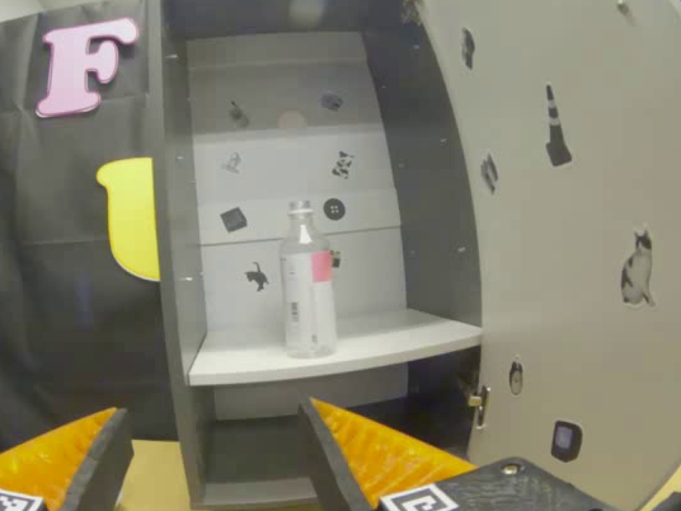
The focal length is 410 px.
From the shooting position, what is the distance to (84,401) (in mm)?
792

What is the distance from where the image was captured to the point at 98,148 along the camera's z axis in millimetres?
825

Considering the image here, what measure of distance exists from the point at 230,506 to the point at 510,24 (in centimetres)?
69.0

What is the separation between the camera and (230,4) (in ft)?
1.824

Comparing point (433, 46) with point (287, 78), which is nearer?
point (433, 46)

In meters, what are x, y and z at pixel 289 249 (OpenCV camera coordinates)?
(-0.060, -0.007, 0.470)

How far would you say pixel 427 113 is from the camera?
1.912 ft

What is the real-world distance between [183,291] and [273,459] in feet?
1.138

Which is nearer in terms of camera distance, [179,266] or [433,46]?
[179,266]

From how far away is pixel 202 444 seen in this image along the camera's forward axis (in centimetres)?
44.7

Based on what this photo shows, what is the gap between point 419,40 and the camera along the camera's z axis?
53.9 cm

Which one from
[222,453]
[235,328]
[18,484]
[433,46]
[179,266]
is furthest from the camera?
[235,328]

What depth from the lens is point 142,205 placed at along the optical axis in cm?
82.7

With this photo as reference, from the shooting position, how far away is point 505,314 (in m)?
0.437

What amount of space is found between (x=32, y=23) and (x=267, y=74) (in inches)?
34.44

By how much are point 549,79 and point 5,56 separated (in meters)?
1.334

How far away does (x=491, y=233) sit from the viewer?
18.01 inches

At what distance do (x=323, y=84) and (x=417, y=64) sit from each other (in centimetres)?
25.2

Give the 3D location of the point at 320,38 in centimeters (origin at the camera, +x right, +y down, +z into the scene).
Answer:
(-1.2, -51.7, 75.7)

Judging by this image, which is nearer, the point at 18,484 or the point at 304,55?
the point at 18,484

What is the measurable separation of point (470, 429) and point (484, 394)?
0.077 metres

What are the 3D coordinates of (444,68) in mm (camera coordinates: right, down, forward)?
(154, -267, 476)

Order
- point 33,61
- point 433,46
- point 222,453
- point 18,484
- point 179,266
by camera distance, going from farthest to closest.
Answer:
point 33,61 → point 222,453 → point 433,46 → point 179,266 → point 18,484
